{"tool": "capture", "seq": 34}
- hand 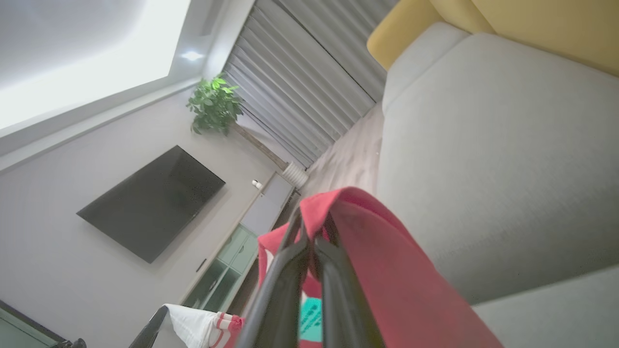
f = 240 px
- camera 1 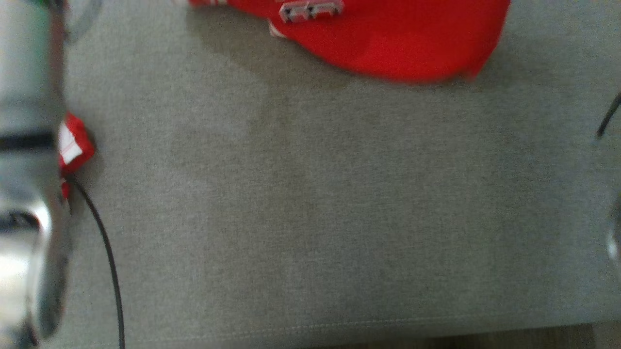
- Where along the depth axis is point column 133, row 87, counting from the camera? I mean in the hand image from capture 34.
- 272 cm.
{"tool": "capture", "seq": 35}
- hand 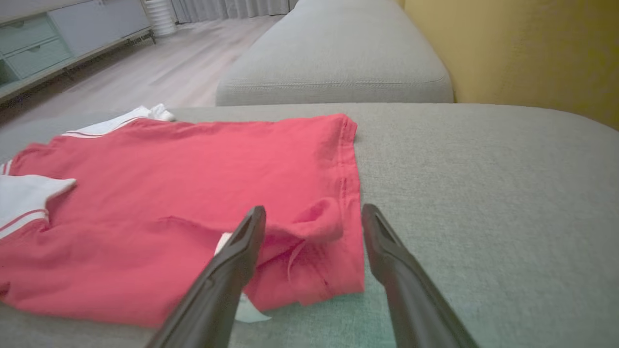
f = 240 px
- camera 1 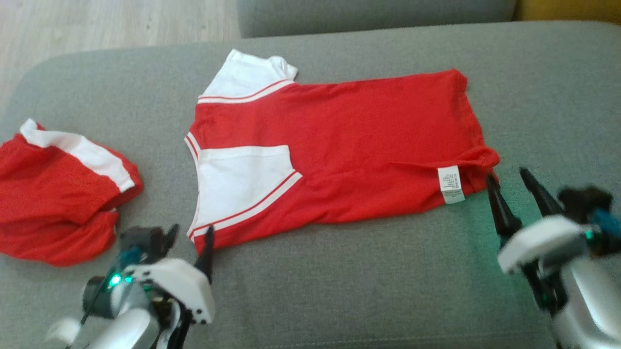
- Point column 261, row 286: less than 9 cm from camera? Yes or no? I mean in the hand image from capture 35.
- No.
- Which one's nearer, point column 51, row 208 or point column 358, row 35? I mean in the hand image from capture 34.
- Point column 51, row 208.
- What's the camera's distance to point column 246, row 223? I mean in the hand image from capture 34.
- 254 cm.
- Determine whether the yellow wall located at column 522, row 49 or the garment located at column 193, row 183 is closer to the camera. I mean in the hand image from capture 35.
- The garment.
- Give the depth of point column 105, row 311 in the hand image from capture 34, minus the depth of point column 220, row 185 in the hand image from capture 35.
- 154 cm.
